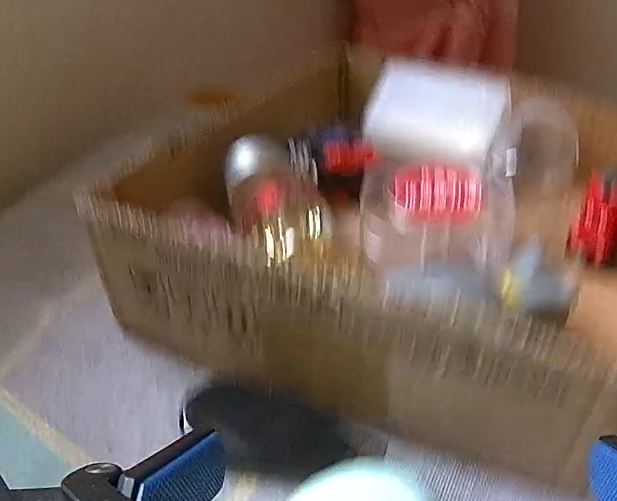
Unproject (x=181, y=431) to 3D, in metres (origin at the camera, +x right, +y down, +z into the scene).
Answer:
(-0.058, 0.077, 0.236)

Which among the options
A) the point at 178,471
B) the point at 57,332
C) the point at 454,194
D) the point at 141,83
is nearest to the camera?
the point at 178,471

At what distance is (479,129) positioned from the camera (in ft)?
1.10

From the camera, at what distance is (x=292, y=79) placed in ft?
1.21

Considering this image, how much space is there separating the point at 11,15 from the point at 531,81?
2.956ft

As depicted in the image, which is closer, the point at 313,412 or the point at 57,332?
the point at 313,412

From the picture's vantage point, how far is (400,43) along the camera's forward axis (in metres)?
0.77

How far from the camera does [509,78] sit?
0.83 meters

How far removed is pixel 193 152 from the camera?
0.30 meters

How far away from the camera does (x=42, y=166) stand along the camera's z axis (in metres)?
0.48

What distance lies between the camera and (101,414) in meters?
0.25

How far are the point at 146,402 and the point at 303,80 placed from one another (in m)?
0.23

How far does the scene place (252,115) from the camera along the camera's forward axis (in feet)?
1.12

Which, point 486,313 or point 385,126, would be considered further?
point 385,126

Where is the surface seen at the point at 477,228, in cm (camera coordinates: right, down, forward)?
(7.6, -1.1, 24.9)

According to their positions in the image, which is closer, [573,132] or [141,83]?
[573,132]

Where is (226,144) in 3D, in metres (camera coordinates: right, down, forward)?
(-0.049, -0.061, 0.325)

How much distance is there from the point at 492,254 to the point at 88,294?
0.22 m

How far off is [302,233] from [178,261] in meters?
0.07

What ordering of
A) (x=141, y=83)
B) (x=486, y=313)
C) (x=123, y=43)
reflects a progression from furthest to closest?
(x=141, y=83) > (x=123, y=43) > (x=486, y=313)

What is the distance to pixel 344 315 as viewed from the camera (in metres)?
0.19

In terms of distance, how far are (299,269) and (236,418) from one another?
7.7cm

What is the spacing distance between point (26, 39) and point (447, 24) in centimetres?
53.7
